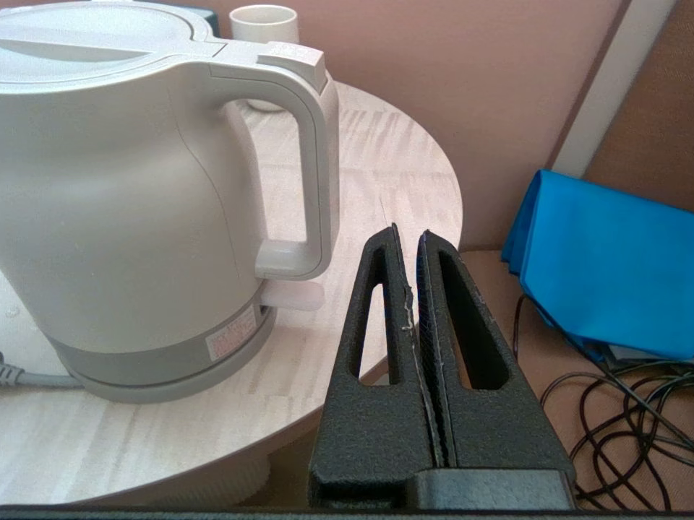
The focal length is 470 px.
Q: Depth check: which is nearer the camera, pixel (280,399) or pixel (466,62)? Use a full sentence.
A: In this photo, of pixel (280,399) and pixel (466,62), the one closer to the camera is pixel (280,399).
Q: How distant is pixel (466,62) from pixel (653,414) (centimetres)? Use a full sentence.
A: The real-world distance between pixel (653,414) and pixel (466,62) is approximately 53.3 centimetres.
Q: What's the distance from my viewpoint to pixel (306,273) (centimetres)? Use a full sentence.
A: The distance from the camera to pixel (306,273) is 26.1 centimetres.
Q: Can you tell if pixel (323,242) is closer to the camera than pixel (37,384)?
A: yes
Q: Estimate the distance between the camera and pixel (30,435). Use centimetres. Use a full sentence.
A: Seen from the camera, pixel (30,435) lies at a depth of 27.4 centimetres.
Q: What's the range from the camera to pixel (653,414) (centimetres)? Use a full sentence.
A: The camera's distance to pixel (653,414) comes out to 54.8 centimetres.
